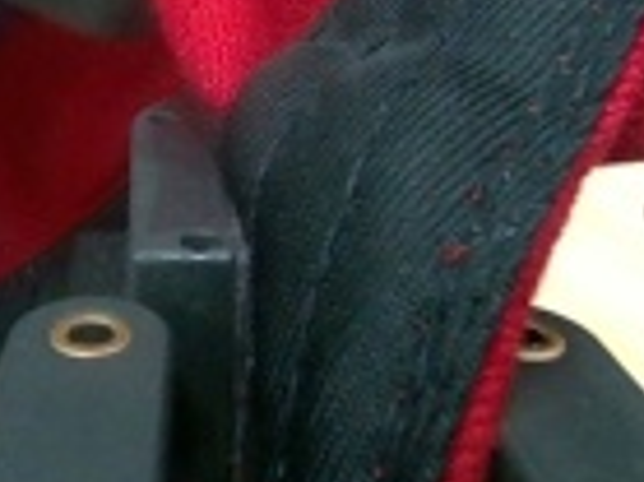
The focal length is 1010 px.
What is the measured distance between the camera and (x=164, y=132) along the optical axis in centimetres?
10.6

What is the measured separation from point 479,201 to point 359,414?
1.7cm

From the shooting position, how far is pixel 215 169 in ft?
0.314

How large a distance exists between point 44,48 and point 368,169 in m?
0.081

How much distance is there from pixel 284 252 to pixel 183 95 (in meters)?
0.041

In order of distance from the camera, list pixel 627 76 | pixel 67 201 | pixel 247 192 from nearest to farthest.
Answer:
pixel 627 76
pixel 247 192
pixel 67 201

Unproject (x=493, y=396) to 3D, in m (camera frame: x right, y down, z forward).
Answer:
(0.011, 0.010, 0.068)

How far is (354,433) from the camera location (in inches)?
2.93

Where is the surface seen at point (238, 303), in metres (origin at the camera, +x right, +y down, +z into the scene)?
(-0.007, 0.005, 0.083)

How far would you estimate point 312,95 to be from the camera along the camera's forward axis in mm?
87

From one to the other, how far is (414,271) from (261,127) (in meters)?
0.025

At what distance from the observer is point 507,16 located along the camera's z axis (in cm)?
7.3

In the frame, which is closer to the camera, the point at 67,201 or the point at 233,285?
the point at 233,285

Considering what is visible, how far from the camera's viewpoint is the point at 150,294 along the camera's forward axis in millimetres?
80

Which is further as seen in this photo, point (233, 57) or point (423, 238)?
point (233, 57)

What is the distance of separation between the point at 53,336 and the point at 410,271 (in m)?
0.026

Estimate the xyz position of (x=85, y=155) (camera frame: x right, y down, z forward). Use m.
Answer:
(-0.035, -0.013, 0.148)

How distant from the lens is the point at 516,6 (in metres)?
0.073

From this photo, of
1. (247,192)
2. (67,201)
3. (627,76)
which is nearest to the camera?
(627,76)

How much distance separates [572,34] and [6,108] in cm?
10.6

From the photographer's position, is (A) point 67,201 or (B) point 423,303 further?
(A) point 67,201

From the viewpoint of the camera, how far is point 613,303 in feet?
1.615

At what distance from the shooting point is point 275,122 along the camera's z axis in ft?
0.295
